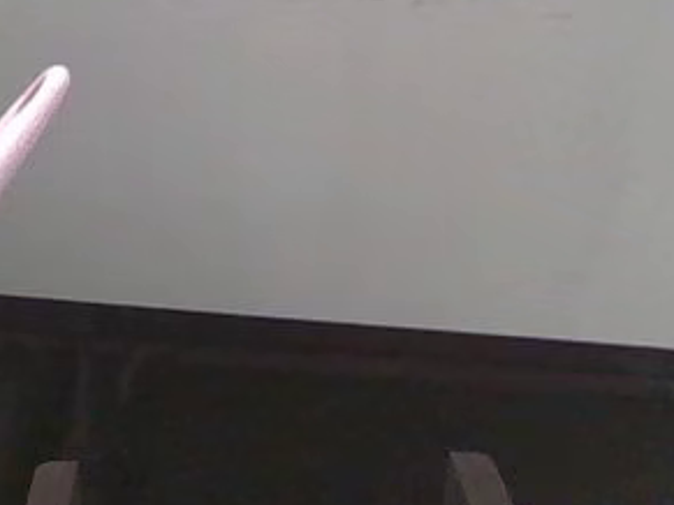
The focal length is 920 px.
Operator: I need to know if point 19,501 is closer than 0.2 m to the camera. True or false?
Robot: False.
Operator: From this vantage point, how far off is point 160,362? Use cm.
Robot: 43.0 cm.
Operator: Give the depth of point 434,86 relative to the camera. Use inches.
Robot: 30.3 in.
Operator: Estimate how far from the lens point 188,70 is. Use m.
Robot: 0.743 m.
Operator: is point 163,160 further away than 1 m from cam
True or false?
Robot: False.
